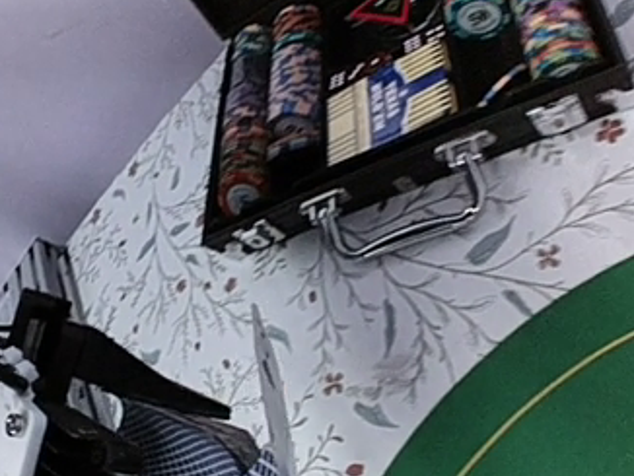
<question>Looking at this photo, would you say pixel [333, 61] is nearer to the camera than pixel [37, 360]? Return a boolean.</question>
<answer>false</answer>
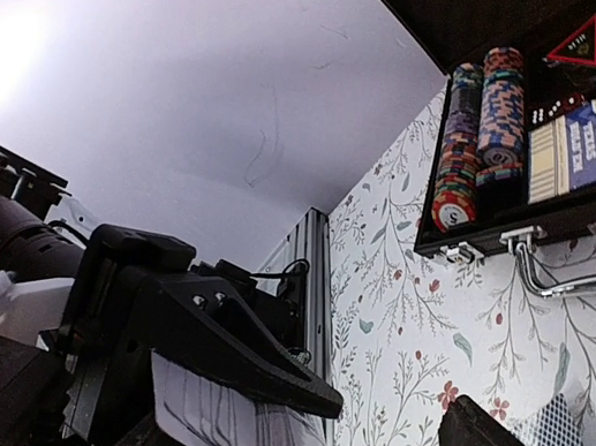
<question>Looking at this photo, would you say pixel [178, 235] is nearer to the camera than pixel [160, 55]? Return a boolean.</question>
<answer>false</answer>
